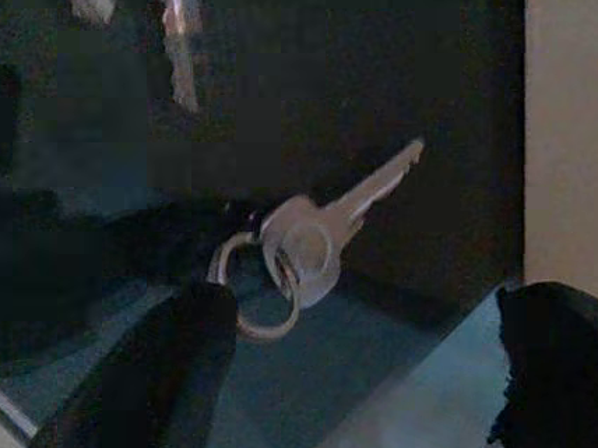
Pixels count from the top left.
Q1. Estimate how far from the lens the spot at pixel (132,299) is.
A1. Around 0.121 metres.

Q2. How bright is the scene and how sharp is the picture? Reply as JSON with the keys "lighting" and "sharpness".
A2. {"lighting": "dim", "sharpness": "soft and grainy"}

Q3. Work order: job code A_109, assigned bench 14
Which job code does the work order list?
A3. A_109

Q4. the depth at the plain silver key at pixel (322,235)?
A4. Around 0.141 metres.

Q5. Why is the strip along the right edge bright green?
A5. It isn't green; it's beige.

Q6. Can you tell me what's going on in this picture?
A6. A metal key on a ring is seen close up against a dark, glossy-looking background, with black shapes at the lower edges and a beige strip on the right.

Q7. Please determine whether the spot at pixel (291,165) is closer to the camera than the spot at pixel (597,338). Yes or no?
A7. No.

